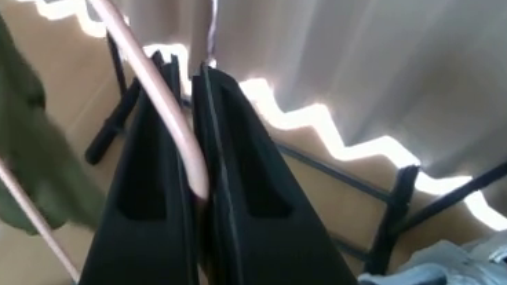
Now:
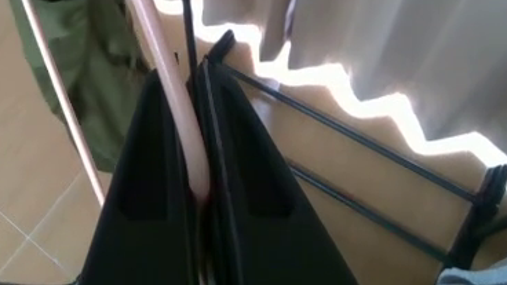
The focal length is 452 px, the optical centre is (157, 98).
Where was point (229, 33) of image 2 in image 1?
[157, 54]
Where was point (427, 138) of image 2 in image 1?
[345, 144]
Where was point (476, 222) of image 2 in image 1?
[390, 221]
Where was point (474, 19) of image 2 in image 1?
[373, 38]
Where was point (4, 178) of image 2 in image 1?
out of view
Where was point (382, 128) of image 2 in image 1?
[305, 138]
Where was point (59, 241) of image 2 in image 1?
out of view
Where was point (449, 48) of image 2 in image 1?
[355, 64]
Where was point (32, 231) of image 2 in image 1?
out of view
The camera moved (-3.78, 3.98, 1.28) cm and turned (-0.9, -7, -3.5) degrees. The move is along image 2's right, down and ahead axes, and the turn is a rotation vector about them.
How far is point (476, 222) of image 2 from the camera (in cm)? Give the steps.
Same point in image 1: (390, 221)
Lens distortion: small
With the camera's turn undone = (390, 221) rotated by (0.9, 7, 3.5) degrees = (455, 239)
Parallax in x = 455 − 476 = -21 px
Pixels from centre = 455 − 157 = 298 px
Depth = (focal length × move right − pixels from centre × move ahead) ÷ parallax = (452 × (-3.78) − 298 × 1.28) ÷ (-21) = (-1708.56 − 381.44) ÷ (-21) = -2090 ÷ (-21) = 99.5 cm
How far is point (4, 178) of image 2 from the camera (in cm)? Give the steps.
Same point in image 1: out of view, so can't triangulate
Estimated depth ≈ 125.3 cm
